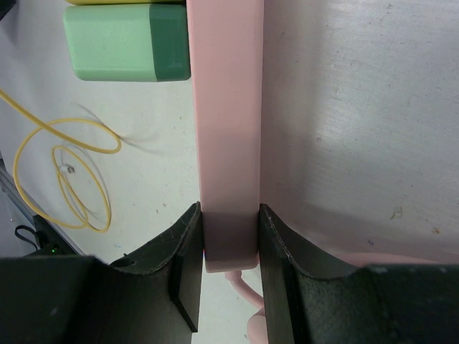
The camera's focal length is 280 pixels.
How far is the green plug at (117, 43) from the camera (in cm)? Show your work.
Real size ~ 4.5 cm
Edges: (68, 45), (188, 41)
Size in the image = sqrt((188 - 68)**2 + (45 - 41)**2) = 120 px
Distance from the camera = focal length * real size / size in the image = 280 * 4.5 / 120 = 10.5 cm
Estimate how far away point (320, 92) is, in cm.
12.2
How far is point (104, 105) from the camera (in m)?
0.237
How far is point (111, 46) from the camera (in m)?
0.101
